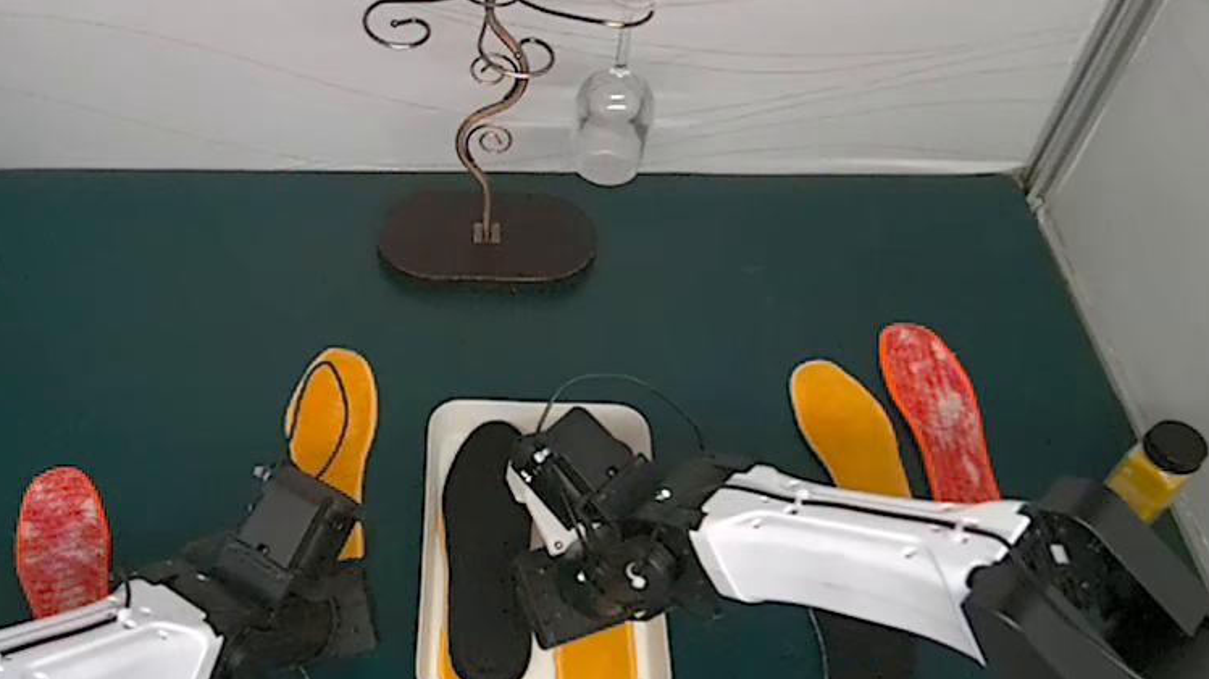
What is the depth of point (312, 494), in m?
0.72
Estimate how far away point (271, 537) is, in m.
0.72
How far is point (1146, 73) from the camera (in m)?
1.13
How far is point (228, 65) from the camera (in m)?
1.15
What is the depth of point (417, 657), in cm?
87.2
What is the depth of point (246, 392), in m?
1.07
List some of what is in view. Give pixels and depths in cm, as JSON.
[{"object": "brown metal glass rack", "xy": [436, 241], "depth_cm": 117.6}, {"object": "hanging wine glass", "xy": [615, 113], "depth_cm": 99.6}]
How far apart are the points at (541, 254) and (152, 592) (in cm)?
62.3
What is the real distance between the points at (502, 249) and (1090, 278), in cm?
61.2
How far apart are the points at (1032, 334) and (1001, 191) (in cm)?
21.6
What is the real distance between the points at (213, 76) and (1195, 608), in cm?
93.4
